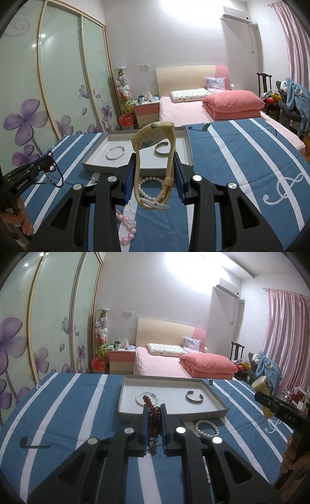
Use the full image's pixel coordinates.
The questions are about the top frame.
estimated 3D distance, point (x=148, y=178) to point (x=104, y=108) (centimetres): 183
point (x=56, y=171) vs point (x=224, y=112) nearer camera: point (x=56, y=171)
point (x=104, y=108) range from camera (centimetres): 185
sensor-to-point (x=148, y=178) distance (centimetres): 27
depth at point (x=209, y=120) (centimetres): 117
